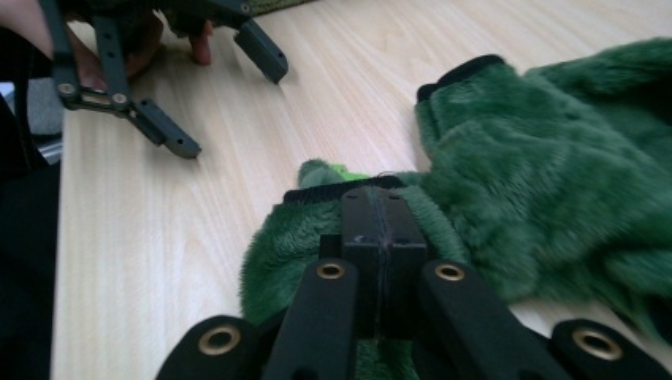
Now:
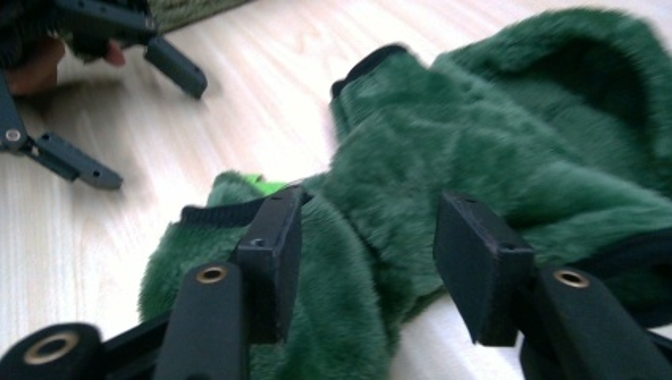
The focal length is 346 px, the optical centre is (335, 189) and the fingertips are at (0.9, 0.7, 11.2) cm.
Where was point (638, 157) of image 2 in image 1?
out of view
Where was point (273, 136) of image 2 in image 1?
[354, 128]
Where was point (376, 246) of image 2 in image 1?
[474, 244]
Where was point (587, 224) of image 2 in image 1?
out of view
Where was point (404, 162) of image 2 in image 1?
[512, 166]
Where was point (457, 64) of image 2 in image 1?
[548, 80]
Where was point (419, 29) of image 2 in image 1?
[506, 40]
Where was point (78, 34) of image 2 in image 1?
[181, 12]
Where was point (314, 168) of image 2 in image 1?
[395, 163]
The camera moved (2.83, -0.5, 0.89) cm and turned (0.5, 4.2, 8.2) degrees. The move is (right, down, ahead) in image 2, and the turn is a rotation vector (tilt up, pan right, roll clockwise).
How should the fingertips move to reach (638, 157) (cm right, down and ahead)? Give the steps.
Same point in image 1: out of view, so can't triangulate
Depth by eye ≈ 16.6 cm
Right of the camera ≈ 14.7 cm
Down from the camera ≈ -1.6 cm
From the fingertips = (right, down, depth) - fingertips = (14.7, -1.6, 16.6) - (0.9, 0.7, 11.2) = (13.8, -2.3, 5.4) cm
Between the fingers? no
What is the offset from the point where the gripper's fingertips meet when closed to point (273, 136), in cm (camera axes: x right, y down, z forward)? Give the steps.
Same point in image 1: (354, 128)
Lens distortion: small
With the camera's turn undone = (354, 128) rotated by (-0.5, -4.2, -8.2) degrees = (320, 131)
Shift in x = 320 - 273 = 47 px
Pixels from centre = 320 - 335 = -15 px
Depth = (focal length * move right - pixels from centre * move ahead) / shift = (346 * 2.83 - (-15) * 0.89) / 47 = (979.18 - (-13.35)) / 47 = 992.53 / 47 = 21.1 cm
Right of the camera = (x - centre x) * depth / focal length = (273 - 335) * 21.1 / 346 = -3.8 cm
Down from the camera = (y - centre y) * depth / focal length = (136 - 189) * 21.1 / 346 = -3.2 cm
From the fingertips = (right, down, depth) - fingertips = (-3.8, -3.2, 21.1) - (0.9, 0.7, 11.2) = (-4.7, -3.9, 9.9) cm
Between the fingers? no
